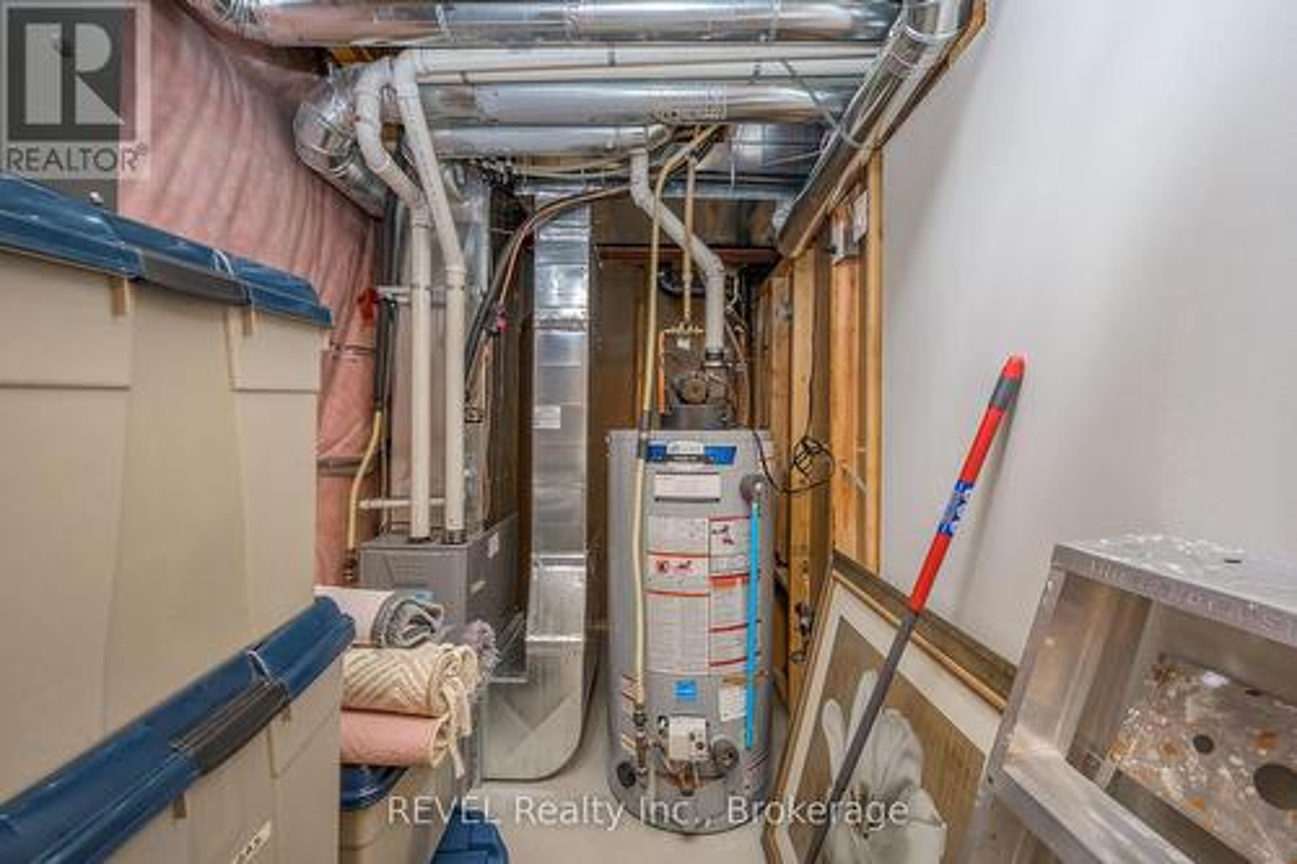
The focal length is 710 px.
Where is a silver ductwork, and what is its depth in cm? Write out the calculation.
Location: (556, 520)
Edges: (530, 779), (577, 208)
Apparent span = √((577 - 530)² + (779 - 208)²) = 573 px
True span ≈ 212.0 cm
Distance from the camera = focal length × true span / apparent span = 710 × 212.0 / 573 = 262.7 cm
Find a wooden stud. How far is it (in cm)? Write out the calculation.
Location: (802, 426)
Edges: (792, 701), (802, 255)
Apparent span = √((802 - 792)² + (701 - 255)²) = 446 px
True span ≈ 175.0 cm
Distance from the camera = focal length × true span / apparent span = 710 × 175.0 / 446 = 278.6 cm
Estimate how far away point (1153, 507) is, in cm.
110.8
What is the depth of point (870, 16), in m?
1.71
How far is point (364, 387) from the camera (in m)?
2.55
